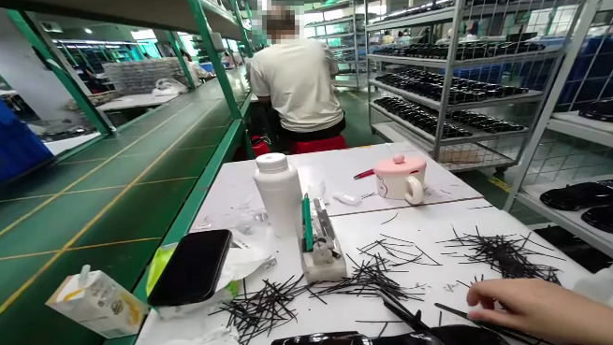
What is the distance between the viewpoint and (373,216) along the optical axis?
1.809 ft

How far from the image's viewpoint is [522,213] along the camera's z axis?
1.212 m

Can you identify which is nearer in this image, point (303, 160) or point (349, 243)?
point (349, 243)

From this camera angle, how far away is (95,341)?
1.142 ft

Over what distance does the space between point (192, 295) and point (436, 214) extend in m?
0.436

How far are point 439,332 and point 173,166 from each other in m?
0.950

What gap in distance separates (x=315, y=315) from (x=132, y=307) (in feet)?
0.792

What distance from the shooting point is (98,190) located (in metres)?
0.875

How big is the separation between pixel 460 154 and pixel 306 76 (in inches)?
44.15

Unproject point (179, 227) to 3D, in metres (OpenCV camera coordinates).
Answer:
(-0.261, 0.151, 0.615)

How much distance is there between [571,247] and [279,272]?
98.2cm

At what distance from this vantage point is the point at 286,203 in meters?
0.464

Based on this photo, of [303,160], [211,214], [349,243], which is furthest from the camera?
[303,160]

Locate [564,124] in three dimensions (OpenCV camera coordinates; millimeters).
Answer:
(607, -150, 698)

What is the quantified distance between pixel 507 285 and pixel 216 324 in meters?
0.342

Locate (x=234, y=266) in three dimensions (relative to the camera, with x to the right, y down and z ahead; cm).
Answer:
(-10.3, 17.4, 40.0)

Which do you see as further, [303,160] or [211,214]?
[303,160]

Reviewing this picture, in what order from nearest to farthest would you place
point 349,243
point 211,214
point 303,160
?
point 349,243 → point 211,214 → point 303,160

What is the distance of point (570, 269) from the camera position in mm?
347

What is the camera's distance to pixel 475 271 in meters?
0.364

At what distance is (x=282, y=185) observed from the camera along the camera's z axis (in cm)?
45.0

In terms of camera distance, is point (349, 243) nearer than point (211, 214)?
Yes

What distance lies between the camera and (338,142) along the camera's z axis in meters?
1.864
